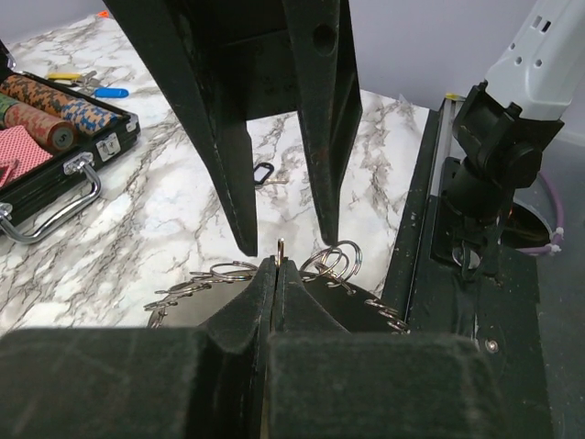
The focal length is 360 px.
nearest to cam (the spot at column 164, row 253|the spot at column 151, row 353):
The spot at column 151, row 353
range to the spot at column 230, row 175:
15.1 centimetres
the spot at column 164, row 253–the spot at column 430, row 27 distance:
55.0 centimetres
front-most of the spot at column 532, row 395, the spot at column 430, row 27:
The spot at column 532, row 395
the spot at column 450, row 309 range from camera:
34.5 centimetres
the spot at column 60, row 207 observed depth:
37.9 centimetres
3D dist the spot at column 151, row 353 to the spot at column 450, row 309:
36.2 centimetres
